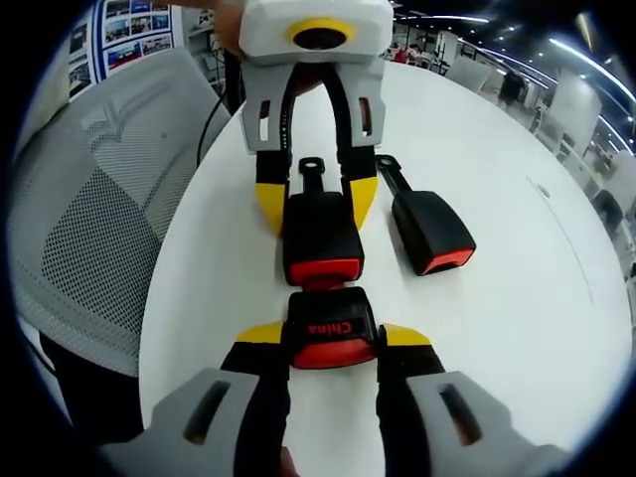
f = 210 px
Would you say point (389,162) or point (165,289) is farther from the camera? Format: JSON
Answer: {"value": "point (389,162)"}
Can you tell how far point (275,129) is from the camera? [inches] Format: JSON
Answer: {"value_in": 4.6}
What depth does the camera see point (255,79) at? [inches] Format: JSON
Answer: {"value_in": 3.9}
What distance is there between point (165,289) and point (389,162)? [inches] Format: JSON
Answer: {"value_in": 10.3}
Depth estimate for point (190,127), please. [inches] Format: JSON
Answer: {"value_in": 9.9}
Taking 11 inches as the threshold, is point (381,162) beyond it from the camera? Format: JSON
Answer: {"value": false}
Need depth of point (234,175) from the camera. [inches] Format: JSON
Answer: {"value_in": 8.8}
